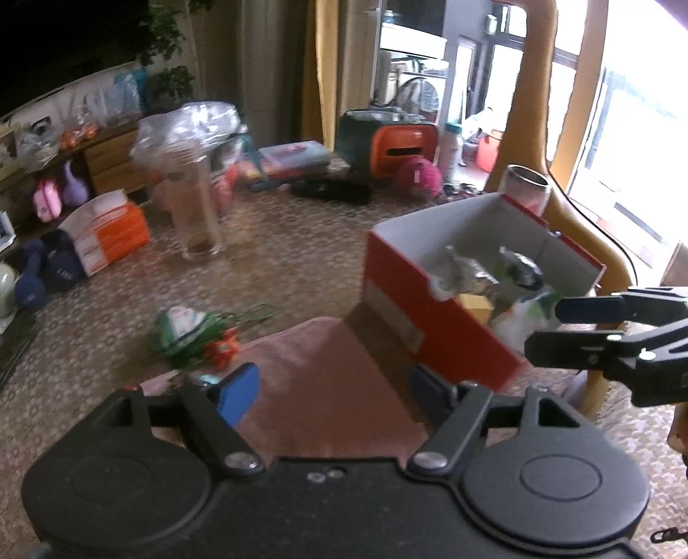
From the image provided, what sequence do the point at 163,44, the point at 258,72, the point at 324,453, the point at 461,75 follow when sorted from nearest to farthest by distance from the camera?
1. the point at 324,453
2. the point at 163,44
3. the point at 258,72
4. the point at 461,75

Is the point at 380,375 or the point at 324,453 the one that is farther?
the point at 380,375

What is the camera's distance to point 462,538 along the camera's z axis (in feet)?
0.121

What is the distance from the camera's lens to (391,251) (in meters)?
0.319

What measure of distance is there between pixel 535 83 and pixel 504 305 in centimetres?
77.5

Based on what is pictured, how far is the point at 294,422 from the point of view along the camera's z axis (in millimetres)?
274

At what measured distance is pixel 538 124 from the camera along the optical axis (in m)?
0.760

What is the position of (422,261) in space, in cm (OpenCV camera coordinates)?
(10.7, -2.5, 43.1)

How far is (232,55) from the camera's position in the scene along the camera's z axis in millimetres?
1392

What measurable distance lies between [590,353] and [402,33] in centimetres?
201.3

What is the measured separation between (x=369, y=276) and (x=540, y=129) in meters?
0.838

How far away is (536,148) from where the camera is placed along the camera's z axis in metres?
0.801

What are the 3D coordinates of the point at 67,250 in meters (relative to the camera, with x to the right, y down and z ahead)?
(-0.437, -0.053, 0.365)

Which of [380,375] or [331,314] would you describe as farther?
[331,314]

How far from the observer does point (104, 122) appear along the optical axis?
1144 millimetres

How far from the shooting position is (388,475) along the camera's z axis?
0.055 metres

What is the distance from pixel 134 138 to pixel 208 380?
59.56 inches

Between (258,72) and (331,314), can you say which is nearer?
(331,314)

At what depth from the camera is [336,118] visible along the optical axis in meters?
1.586

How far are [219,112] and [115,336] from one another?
0.413 meters

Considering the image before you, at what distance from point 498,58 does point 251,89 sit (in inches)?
84.21

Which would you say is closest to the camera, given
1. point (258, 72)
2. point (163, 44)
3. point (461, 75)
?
point (163, 44)

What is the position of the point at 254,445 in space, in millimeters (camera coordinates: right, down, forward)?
(-80, 149, 253)
